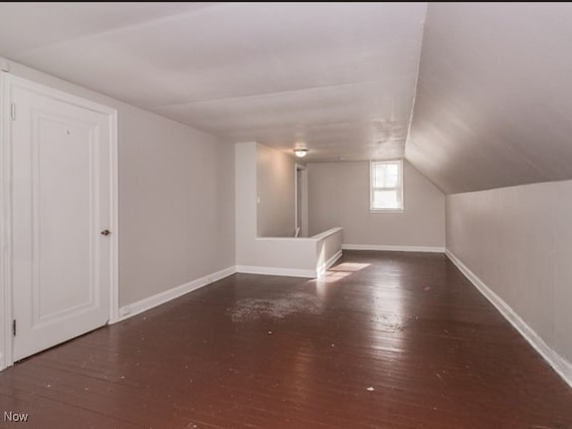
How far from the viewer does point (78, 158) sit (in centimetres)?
279

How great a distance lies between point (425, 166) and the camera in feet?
19.1

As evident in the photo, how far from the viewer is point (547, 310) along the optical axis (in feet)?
7.88

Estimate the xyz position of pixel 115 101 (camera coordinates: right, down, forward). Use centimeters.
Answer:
(-167, -110, 315)

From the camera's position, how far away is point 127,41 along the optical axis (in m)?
1.93

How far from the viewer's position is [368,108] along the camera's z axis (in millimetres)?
3308

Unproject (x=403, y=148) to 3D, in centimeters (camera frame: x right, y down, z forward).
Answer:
(218, -123, 585)

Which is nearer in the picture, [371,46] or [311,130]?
[371,46]

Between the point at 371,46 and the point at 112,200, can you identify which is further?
the point at 112,200

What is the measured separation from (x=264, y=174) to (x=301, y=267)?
1757 millimetres

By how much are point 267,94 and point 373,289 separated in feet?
9.31

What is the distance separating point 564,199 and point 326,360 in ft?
6.72

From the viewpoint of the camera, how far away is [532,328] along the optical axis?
8.65ft

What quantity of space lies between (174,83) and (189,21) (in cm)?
112

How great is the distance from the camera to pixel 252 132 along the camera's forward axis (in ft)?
14.9

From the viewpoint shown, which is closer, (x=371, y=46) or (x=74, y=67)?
(x=371, y=46)

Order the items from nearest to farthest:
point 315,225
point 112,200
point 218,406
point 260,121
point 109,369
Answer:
1. point 218,406
2. point 109,369
3. point 112,200
4. point 260,121
5. point 315,225

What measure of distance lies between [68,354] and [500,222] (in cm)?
430

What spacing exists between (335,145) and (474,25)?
13.8 ft

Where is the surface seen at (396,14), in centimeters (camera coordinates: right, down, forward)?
(56, -101, 160)

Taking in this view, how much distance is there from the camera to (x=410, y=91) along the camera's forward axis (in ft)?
9.27

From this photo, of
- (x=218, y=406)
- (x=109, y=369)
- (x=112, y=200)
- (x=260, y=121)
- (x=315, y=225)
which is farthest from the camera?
(x=315, y=225)

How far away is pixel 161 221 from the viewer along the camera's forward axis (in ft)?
12.3
